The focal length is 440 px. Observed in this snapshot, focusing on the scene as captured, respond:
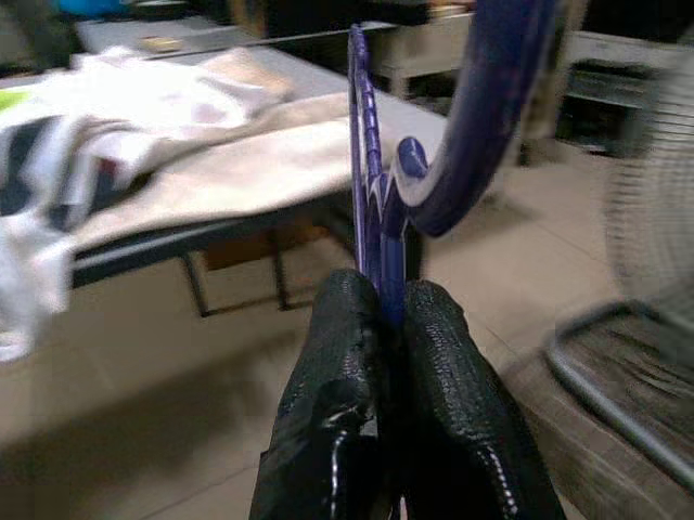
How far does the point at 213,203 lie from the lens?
0.34 meters

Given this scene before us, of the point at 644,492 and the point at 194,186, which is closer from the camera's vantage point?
the point at 194,186

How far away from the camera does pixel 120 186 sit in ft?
1.13

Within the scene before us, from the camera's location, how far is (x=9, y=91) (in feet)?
1.60

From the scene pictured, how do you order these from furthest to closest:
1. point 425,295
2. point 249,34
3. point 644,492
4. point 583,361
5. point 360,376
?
point 249,34 → point 583,361 → point 644,492 → point 425,295 → point 360,376

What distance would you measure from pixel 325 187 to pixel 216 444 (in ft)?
2.51

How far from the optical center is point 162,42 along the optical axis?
0.92 metres

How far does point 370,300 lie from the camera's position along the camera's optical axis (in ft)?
0.26

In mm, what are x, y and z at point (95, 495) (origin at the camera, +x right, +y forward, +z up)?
(-495, 865, -467)

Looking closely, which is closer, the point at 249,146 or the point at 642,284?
the point at 249,146

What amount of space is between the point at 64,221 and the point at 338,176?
0.21 m

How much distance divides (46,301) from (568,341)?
0.60 meters

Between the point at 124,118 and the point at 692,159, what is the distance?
52.9 cm

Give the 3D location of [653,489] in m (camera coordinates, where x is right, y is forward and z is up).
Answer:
(0.318, 0.458, -0.239)

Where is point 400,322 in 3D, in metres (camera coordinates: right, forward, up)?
(0.010, 0.079, -0.012)

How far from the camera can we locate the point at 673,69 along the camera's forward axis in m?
0.45

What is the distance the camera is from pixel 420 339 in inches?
2.79

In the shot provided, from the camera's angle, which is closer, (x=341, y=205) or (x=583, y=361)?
(x=341, y=205)

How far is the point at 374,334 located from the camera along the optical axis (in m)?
0.07

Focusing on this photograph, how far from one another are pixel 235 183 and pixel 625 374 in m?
0.53

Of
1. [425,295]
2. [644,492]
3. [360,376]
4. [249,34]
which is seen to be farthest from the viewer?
[249,34]

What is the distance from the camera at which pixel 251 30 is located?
1.04 m

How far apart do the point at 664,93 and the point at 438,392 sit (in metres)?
0.54
